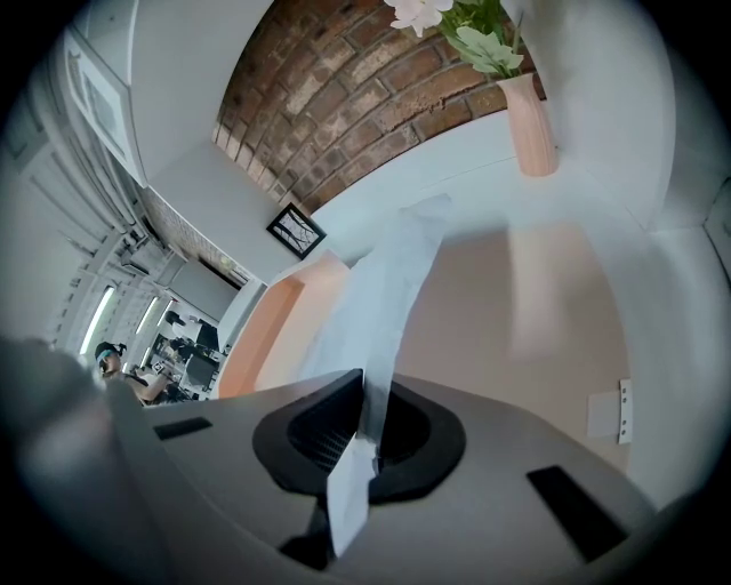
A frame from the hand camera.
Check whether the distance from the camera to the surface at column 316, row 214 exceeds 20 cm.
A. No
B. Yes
B.
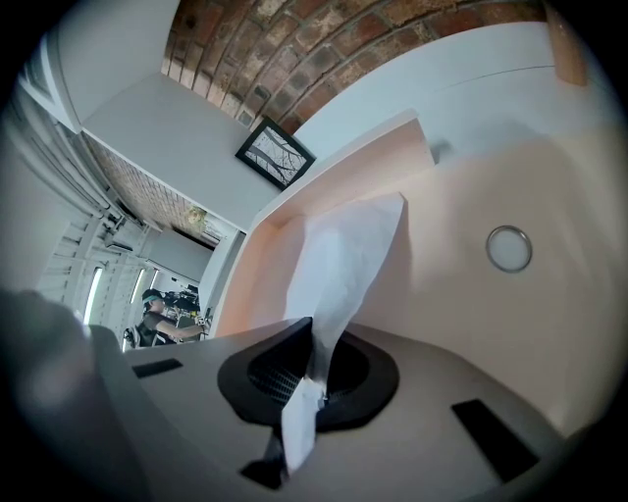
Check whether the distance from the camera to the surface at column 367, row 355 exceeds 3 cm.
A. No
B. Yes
B.
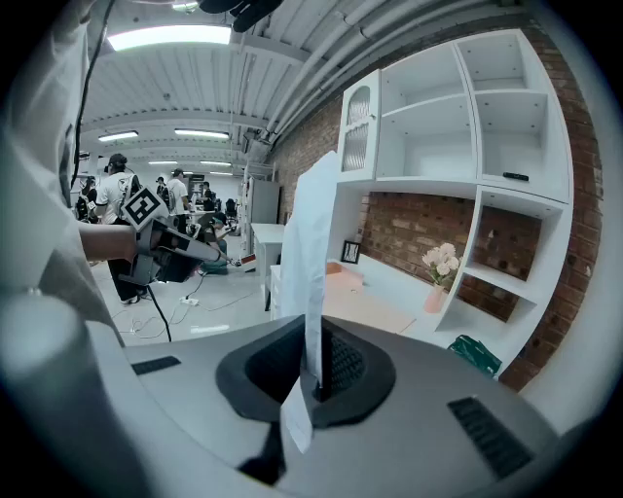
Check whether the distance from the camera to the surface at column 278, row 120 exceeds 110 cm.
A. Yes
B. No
A.
